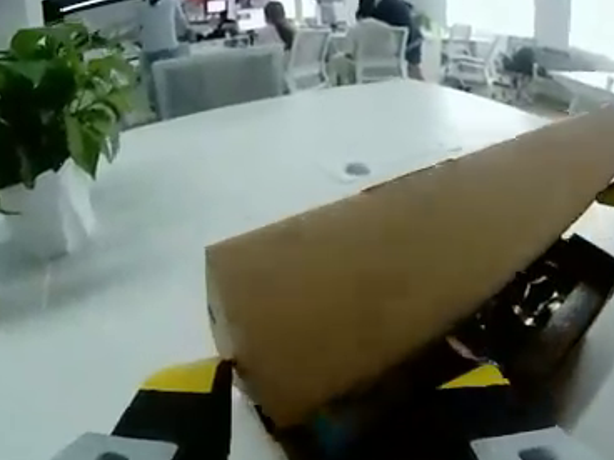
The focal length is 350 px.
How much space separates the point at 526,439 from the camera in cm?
5.1

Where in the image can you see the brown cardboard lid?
(411,260)

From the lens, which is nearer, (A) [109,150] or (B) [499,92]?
(A) [109,150]

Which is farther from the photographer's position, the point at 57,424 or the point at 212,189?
the point at 212,189

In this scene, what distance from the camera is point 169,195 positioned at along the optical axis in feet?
1.76

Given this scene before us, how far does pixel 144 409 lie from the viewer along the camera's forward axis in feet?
0.26

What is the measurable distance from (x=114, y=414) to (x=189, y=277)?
0.18 meters

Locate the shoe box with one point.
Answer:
(436, 319)

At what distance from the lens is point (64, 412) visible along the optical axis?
0.742ft

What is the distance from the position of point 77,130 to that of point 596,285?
1.677 feet

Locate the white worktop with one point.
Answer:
(19, 369)

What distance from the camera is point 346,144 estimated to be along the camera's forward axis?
0.68m

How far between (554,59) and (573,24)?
633 mm

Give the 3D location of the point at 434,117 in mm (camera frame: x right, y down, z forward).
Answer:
(320, -280, 818)

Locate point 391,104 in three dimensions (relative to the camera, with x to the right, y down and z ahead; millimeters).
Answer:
(235, -349, 925)

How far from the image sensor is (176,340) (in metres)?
0.30

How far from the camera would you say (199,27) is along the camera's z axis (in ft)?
16.24

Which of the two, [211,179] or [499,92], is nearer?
[211,179]

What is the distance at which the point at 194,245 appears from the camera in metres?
0.43

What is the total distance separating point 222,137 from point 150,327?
0.53 m
